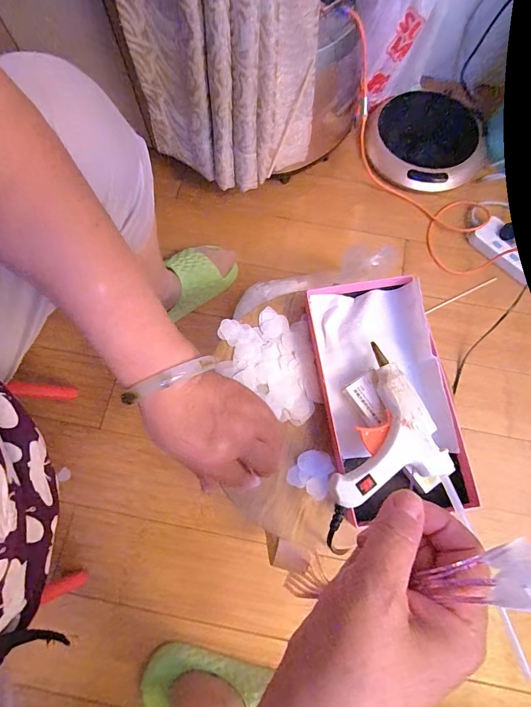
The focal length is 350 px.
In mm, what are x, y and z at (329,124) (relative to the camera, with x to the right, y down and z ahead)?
(130, -465, 718)

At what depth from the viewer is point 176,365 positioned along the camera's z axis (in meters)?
0.267

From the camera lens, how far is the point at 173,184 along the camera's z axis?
776mm

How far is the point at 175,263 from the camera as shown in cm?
64.0

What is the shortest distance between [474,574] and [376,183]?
78.9 centimetres

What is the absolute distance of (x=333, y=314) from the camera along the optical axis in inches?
14.74

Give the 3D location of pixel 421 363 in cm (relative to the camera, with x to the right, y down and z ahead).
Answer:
(15.6, 1.0, 35.4)

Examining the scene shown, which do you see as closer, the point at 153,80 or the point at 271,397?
the point at 271,397

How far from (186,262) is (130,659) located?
0.647 m

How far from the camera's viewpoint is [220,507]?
60.9cm

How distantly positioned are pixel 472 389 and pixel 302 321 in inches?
18.38

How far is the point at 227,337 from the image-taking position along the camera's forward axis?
374 mm

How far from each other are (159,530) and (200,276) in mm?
448

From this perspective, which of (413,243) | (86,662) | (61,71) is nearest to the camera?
(61,71)

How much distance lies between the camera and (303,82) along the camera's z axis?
0.571m

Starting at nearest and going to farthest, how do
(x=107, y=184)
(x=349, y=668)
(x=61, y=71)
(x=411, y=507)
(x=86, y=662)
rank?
(x=349, y=668) < (x=411, y=507) < (x=61, y=71) < (x=107, y=184) < (x=86, y=662)

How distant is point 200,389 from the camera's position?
27.5 cm

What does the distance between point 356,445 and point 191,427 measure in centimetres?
16.3

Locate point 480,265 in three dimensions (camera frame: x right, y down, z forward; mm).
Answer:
(446, -182, 735)

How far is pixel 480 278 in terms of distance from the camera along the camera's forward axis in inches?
28.74

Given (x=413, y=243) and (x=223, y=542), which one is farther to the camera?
(x=413, y=243)

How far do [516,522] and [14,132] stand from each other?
2.664 ft

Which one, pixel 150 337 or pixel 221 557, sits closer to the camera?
pixel 150 337
